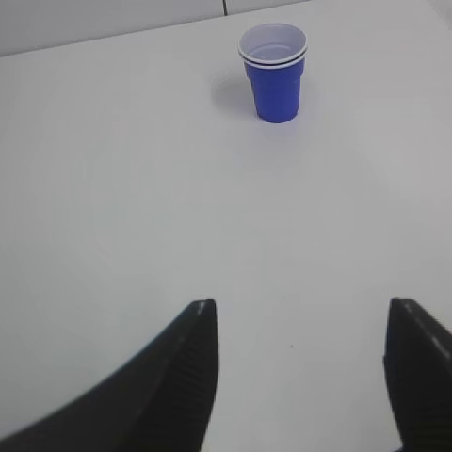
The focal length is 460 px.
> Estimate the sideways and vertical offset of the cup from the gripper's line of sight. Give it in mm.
28 millimeters left, 55 millimeters up
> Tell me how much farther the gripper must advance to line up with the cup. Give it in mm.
439 millimeters
